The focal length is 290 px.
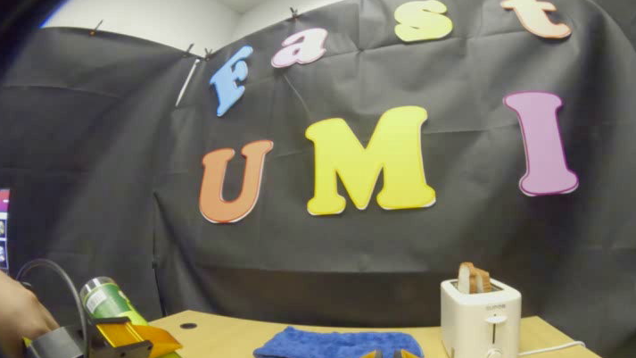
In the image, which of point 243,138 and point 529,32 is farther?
point 243,138

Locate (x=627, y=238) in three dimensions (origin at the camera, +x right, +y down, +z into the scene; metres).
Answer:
(0.693, 0.118, 0.350)

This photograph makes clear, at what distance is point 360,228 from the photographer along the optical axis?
0.72 m

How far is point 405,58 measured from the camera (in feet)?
2.79

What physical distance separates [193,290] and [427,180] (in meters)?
0.94

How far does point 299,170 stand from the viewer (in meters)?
0.87

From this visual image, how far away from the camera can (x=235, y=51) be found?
134.7 centimetres

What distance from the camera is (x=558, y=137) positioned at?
19.70 inches

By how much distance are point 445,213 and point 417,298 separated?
0.25 meters

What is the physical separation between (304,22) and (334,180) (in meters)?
0.95

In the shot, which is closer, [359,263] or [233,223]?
[359,263]

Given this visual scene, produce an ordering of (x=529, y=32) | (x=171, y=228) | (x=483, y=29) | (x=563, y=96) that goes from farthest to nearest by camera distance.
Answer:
(x=171, y=228)
(x=483, y=29)
(x=529, y=32)
(x=563, y=96)

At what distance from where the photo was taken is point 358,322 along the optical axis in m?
0.67

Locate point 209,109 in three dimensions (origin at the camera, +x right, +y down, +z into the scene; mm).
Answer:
(-516, -374, 1237)

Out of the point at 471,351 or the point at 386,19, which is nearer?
the point at 471,351

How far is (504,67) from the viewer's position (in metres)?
0.66

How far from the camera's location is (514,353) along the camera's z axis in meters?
0.31

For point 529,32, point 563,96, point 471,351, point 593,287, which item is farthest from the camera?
point 529,32

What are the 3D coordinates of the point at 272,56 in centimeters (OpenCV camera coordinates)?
(-23.2, -61.7, 117.0)

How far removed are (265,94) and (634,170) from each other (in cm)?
122.7

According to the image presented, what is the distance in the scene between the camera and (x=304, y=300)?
738 millimetres

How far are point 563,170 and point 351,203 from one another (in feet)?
1.80

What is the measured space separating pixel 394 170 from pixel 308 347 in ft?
1.75
